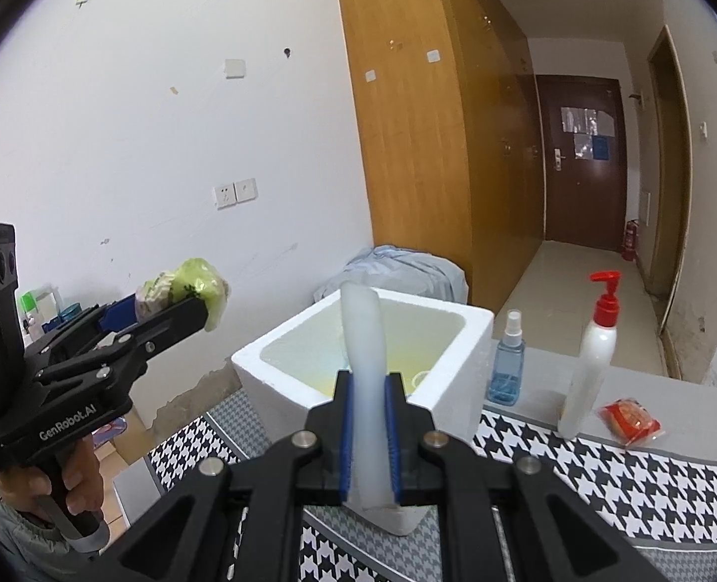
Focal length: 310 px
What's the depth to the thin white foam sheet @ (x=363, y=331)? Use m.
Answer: That's 0.132 metres.
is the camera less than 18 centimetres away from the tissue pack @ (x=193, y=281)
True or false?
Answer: True
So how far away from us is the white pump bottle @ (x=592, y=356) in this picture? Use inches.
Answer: Roughly 8.9 inches.
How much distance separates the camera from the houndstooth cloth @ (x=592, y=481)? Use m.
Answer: That's 0.204 metres.
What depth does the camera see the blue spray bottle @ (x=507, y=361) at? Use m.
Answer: It's 0.327 metres away.
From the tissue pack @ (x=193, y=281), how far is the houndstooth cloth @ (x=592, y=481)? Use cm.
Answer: About 39.5 centimetres, straight-line.
